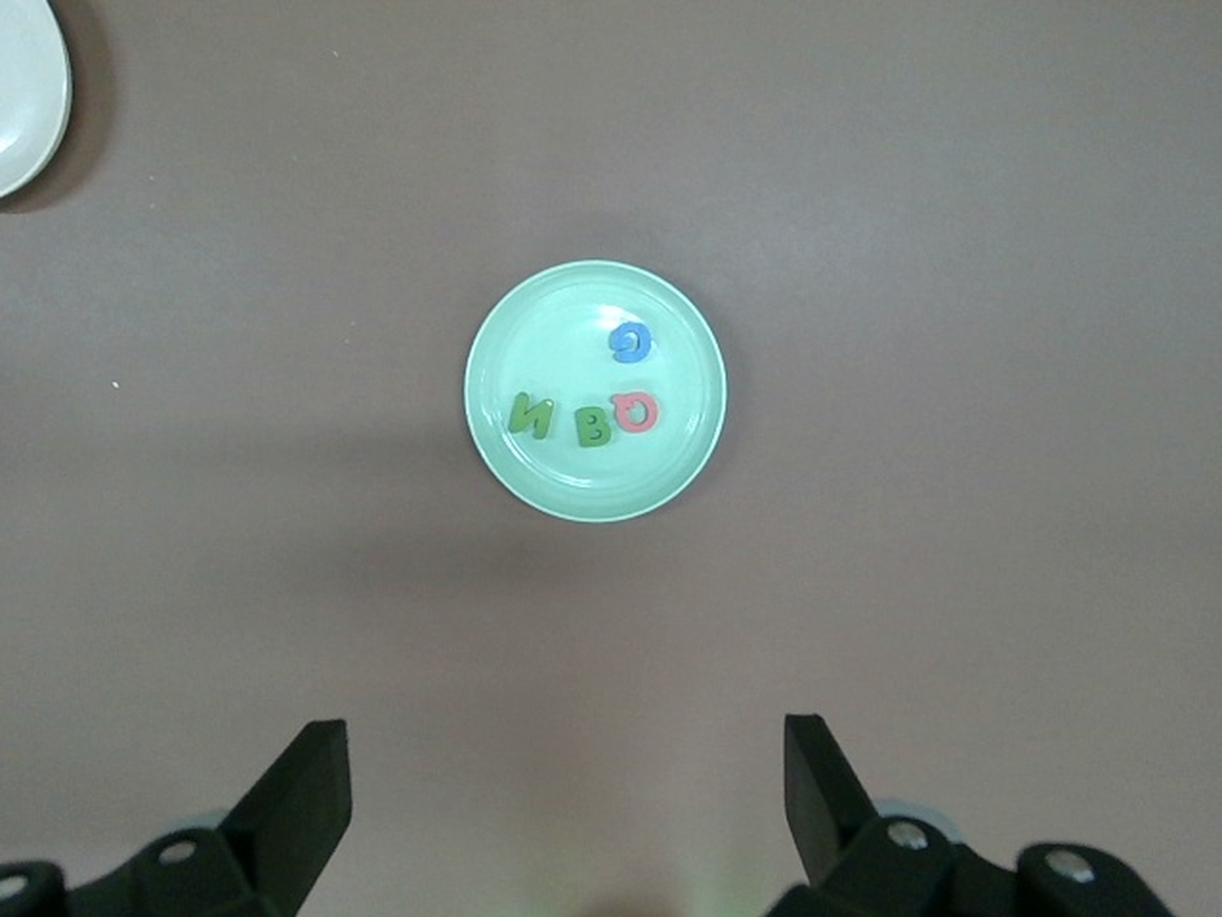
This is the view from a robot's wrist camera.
1. Estimate how far from the lens the green plate @ (575, 488) is. Roughly is fine.
59 cm.
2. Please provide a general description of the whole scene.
A mint-green plate holding four small letter-shaped pieces, two green, one blue and one pink, rests on a grey-brown surface. Part of a pale dish is visible at the upper left. Two black gripper fingers extend into view from the bottom edge.
3. will need to grip the green plate @ (575, 488), how wide is it
Roughly is fine.
20 cm.
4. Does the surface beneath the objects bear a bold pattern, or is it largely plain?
The surface is largely plain, with only a few tiny pale specks.
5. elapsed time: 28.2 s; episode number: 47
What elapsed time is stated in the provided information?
28.2 s
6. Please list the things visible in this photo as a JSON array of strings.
["mint-green plate", "blue letter-shaped piece", "pink letter-shaped piece", "green letter-shaped piece resembling an N", "green letter-shaped piece resembling a B", "pale dish, partly in view", "two black gripper fingers", "grey-brown surface"]
